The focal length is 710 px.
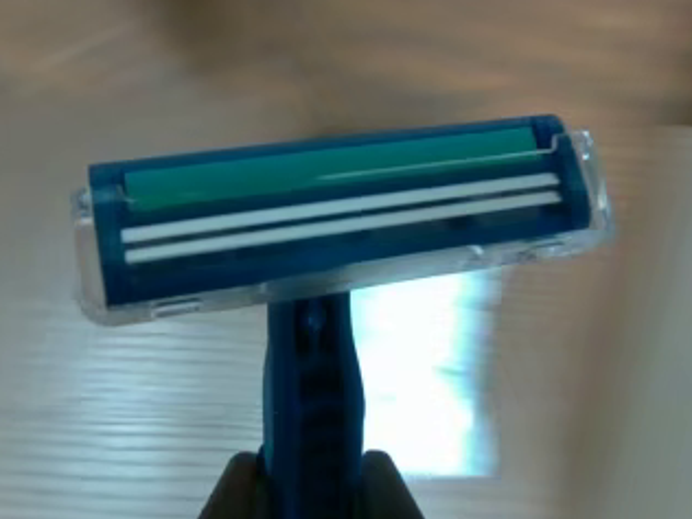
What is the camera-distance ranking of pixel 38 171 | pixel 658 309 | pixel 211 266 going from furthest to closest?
pixel 658 309 → pixel 38 171 → pixel 211 266

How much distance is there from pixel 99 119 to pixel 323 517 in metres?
0.181

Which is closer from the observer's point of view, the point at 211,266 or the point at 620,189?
the point at 211,266

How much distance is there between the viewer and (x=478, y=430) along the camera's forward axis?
0.904 ft

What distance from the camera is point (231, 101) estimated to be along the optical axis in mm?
232

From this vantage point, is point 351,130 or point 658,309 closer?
point 351,130

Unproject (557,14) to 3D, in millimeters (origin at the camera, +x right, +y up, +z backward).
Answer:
(72, 84, -246)

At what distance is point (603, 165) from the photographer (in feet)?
0.856

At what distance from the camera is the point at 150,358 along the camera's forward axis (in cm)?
24.6

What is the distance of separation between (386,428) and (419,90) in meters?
0.123

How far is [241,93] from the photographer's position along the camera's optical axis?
0.760 feet

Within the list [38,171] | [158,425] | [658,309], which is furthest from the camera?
[658,309]

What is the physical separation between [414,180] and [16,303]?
0.201m

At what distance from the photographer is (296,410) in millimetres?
80

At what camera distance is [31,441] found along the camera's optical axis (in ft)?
0.801

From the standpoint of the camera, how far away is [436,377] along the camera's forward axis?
0.877ft

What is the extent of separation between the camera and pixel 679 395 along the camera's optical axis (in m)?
0.288

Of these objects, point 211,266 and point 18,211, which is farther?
point 18,211

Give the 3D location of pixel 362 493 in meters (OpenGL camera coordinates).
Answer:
(0.002, -0.025, -0.078)

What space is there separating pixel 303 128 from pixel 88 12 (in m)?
0.078

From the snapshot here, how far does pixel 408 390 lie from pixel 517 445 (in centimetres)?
5.1

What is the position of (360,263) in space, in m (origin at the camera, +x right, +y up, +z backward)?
(0.001, 0.000, -0.070)

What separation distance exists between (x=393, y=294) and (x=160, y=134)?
0.321 feet
